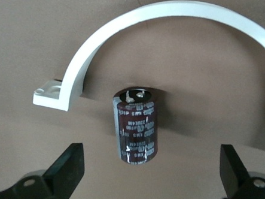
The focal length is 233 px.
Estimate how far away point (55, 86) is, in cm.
16.7
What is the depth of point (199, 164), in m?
0.190
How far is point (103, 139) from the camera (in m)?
0.191
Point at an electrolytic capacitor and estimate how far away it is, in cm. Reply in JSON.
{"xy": [135, 126], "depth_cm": 15.0}
